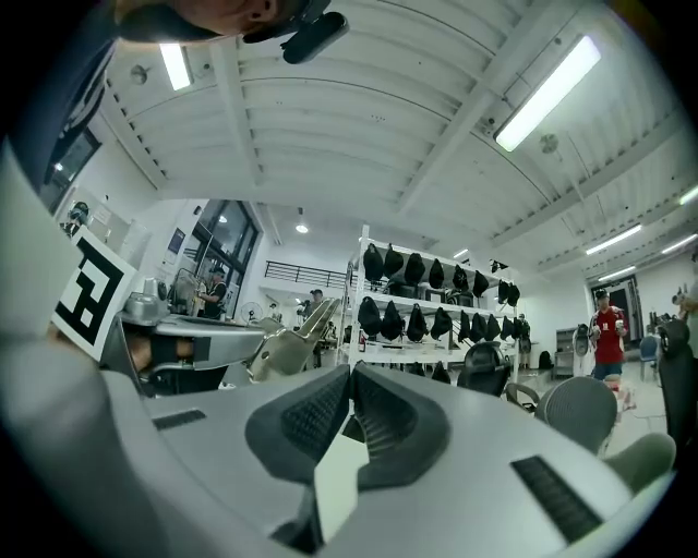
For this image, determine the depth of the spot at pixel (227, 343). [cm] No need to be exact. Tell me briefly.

Close to 11 centimetres.

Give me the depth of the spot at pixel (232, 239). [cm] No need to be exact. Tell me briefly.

469 centimetres, roughly.

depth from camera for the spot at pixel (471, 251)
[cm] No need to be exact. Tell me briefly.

It's about 247 centimetres away.

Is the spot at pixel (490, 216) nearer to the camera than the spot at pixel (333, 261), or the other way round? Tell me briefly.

Should be the spot at pixel (490, 216).

